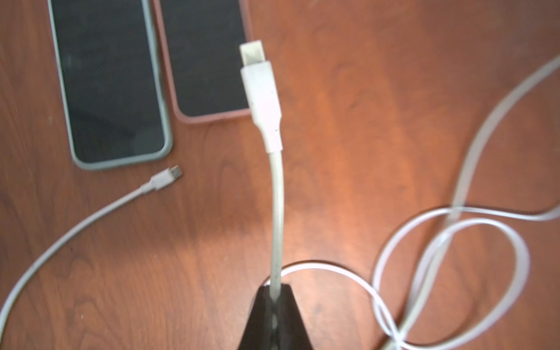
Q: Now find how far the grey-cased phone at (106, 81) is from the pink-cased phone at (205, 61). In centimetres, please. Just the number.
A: 8.1
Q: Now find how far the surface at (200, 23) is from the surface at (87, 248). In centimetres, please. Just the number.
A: 19.9
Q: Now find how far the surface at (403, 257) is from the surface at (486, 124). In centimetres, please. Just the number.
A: 15.2
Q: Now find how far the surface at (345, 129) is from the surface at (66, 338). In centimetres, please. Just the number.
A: 28.1
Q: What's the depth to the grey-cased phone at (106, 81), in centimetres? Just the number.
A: 15.9
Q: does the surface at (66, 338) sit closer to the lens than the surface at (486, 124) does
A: yes
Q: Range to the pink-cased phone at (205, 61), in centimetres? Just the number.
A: 17.0
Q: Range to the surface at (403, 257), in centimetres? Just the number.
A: 18.2
